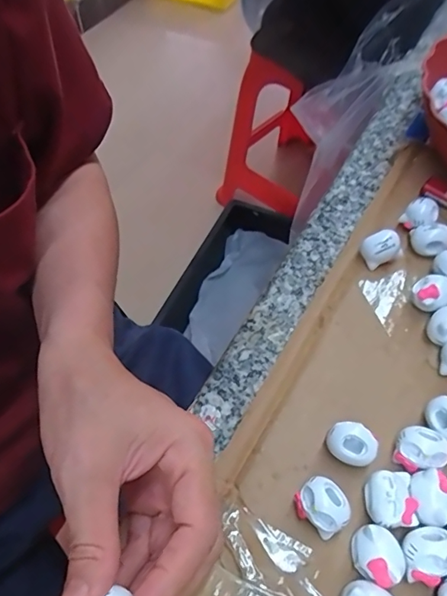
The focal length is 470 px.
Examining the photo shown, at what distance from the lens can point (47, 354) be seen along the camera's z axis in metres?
0.230

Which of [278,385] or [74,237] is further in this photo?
[74,237]

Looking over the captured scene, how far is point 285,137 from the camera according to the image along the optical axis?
1505 millimetres

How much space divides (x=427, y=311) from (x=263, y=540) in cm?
17.1

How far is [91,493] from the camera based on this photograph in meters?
0.185

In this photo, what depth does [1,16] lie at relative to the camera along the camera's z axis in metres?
0.227

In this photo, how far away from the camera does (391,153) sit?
15.78 inches

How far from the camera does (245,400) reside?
0.279 meters

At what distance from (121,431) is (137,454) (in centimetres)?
1.2

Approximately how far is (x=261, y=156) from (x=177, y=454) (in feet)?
4.613

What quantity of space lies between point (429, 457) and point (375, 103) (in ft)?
1.396

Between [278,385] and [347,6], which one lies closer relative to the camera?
[278,385]

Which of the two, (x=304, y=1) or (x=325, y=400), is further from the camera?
(x=304, y=1)

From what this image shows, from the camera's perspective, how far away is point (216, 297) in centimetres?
112.4

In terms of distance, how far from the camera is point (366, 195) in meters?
0.377

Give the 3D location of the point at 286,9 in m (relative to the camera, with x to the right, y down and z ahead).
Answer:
(0.107, -0.489, 0.823)

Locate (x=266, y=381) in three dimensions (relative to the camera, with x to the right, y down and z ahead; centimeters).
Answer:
(2.6, 5.0, 28.6)

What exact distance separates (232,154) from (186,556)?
45.75 inches

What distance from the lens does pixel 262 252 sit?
3.796 feet

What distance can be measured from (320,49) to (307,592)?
0.782 metres

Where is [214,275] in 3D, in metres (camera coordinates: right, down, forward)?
(-0.021, -0.054, 1.143)

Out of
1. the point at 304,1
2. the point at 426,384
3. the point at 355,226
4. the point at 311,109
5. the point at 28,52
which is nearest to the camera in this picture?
the point at 28,52

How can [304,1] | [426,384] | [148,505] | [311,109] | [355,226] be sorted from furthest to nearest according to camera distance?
[304,1] → [311,109] → [355,226] → [426,384] → [148,505]
